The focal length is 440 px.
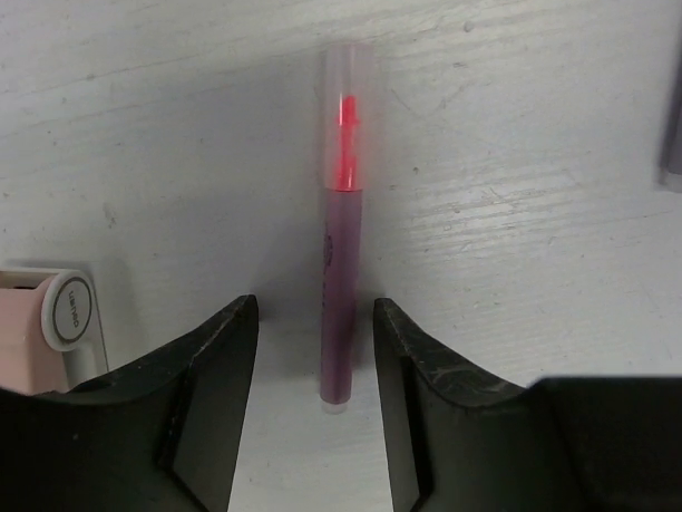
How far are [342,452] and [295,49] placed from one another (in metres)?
0.146

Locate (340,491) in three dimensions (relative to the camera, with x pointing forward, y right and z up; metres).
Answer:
(0.181, 0.000, -0.098)

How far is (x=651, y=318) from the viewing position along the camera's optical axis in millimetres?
153

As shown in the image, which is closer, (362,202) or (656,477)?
(656,477)

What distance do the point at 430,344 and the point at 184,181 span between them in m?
0.089

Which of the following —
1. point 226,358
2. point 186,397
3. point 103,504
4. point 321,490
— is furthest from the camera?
point 321,490

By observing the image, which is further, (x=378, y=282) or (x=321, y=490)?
(x=321, y=490)

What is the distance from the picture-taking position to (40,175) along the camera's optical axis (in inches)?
5.28

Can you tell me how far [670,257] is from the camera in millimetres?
145

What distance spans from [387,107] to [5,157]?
0.390 feet

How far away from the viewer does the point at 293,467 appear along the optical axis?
177 millimetres

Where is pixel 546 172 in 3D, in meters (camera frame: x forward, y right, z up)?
(0.135, 0.063, 0.026)

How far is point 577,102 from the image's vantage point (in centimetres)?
12.8

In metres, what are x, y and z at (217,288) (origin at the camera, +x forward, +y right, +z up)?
(0.148, -0.042, -0.011)

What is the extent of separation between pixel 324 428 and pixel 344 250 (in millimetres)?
77

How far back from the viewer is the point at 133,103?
12.7cm

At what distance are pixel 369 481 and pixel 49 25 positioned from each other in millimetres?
193

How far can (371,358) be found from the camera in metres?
0.159

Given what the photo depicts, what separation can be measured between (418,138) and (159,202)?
0.083m

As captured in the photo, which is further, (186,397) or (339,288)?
(339,288)

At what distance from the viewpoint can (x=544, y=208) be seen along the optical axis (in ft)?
0.456

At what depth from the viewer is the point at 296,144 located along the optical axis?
0.432ft

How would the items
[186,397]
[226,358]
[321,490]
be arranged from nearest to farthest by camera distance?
[186,397] < [226,358] < [321,490]
